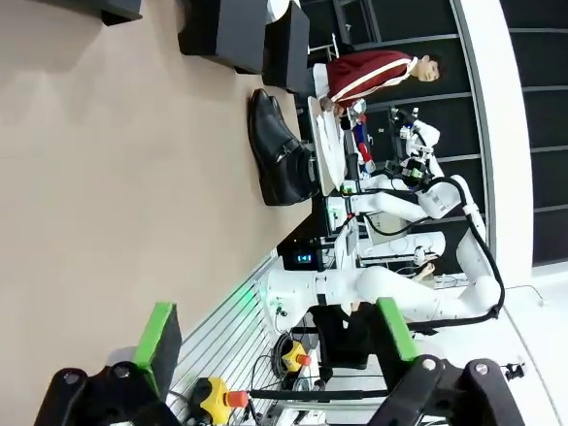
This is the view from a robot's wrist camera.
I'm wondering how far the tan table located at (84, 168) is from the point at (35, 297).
Roughly 0.14 metres
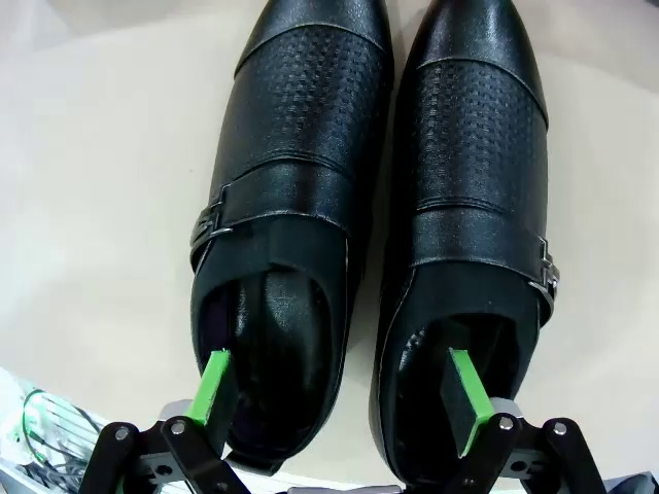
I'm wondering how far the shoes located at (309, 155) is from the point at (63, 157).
Roughly 0.21 metres
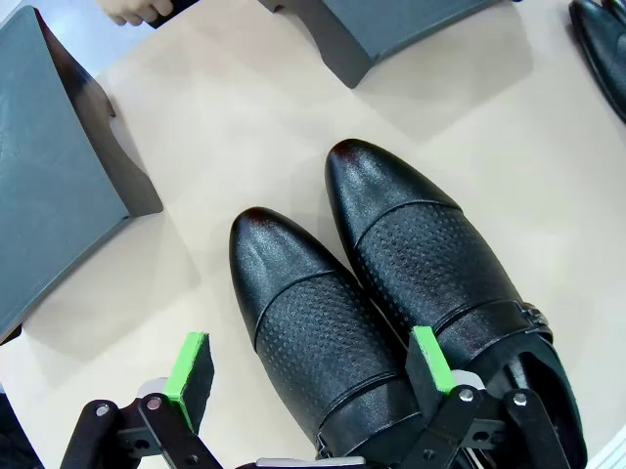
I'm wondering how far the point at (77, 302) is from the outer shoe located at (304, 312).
Roughly 0.22 metres
